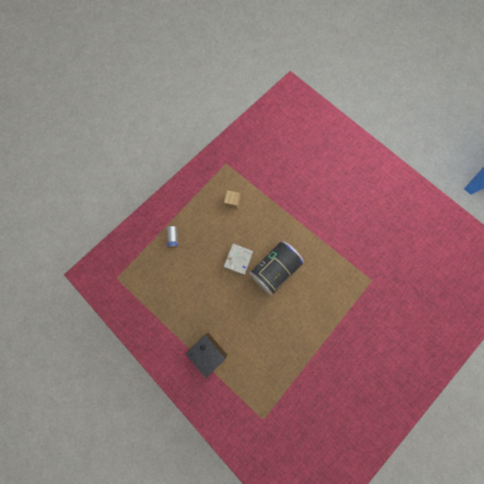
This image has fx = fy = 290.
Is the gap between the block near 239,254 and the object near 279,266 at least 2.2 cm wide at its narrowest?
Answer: No.
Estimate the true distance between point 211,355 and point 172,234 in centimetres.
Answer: 29.6 cm.
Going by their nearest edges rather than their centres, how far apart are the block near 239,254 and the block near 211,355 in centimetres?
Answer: 15.6 cm.
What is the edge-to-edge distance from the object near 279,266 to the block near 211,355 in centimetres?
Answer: 16.3 cm.
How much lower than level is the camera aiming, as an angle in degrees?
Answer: 78 deg.
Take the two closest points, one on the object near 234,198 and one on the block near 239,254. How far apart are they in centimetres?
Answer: 9.5 cm.
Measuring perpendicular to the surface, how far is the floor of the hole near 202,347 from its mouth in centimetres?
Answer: 1.7 cm.
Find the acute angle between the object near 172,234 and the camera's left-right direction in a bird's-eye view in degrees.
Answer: 85 deg.
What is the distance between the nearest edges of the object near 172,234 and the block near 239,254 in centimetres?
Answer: 12.6 cm.
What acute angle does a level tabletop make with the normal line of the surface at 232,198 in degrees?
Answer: 90 deg.
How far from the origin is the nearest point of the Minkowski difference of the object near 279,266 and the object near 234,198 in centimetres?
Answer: 13.9 cm.
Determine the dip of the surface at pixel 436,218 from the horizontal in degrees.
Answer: 0 deg.
